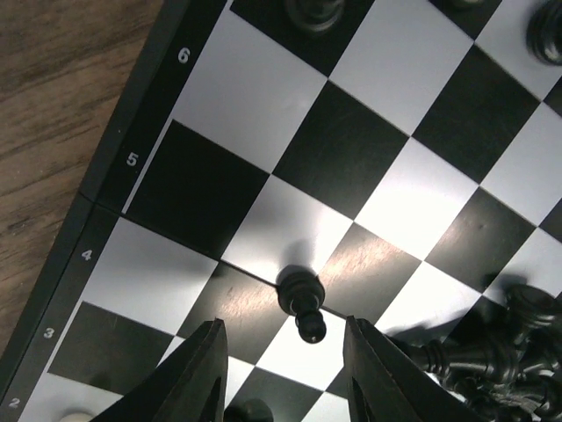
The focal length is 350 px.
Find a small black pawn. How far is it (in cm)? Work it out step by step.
Pixel: (301, 294)
Endpoints: (287, 275), (325, 332)
Span in pixels = √((325 − 287)² + (332 − 275)²) = 69 px
True span ≈ 2.2 cm
Depth = focal length × true span / span in pixels = 350 × 2.2 / 69 = 11.2 cm
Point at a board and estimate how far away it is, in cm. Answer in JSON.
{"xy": [379, 154], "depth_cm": 10.6}
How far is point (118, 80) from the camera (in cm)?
10.4
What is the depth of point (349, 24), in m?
0.09
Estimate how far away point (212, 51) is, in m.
0.09
